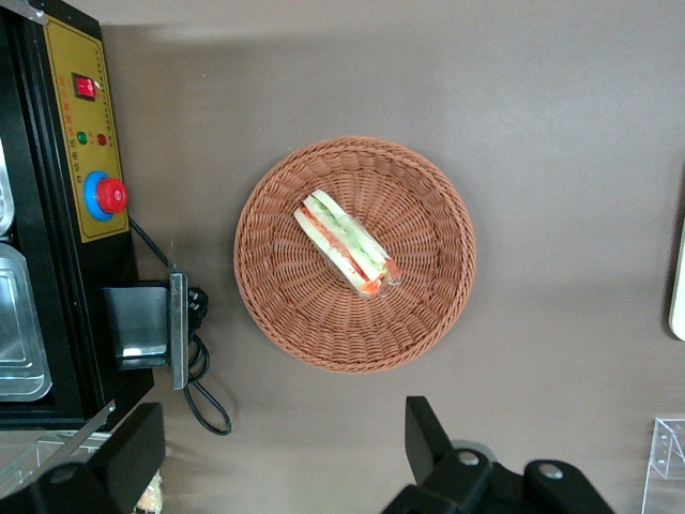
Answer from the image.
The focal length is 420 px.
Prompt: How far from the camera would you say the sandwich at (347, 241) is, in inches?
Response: I'd estimate 18.1 inches.

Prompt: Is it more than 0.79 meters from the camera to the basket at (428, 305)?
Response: No

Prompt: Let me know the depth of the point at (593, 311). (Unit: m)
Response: 0.561 meters, roughly.

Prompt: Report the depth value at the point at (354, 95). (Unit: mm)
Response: Depth: 512 millimeters.

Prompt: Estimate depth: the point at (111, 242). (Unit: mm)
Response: Somewhere near 514 millimeters.

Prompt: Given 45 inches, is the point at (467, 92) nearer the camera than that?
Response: Yes

